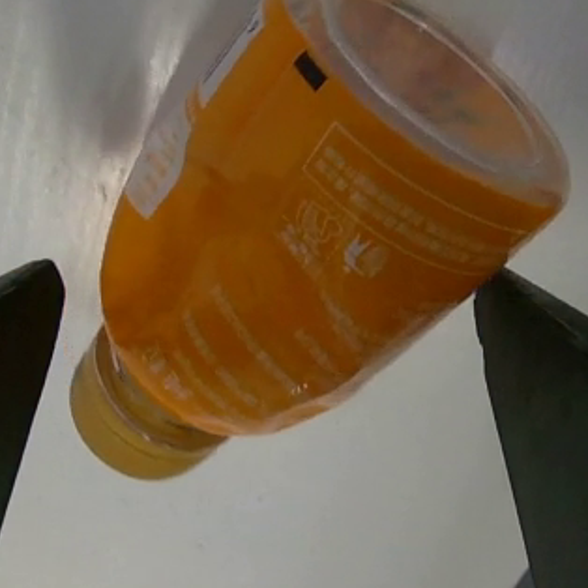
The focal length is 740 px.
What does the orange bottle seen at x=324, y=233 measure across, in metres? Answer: 0.058 metres or so.
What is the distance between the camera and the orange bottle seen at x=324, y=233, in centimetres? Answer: I'd estimate 11.2 centimetres.
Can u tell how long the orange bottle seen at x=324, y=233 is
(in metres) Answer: Best guess, 0.115 metres.
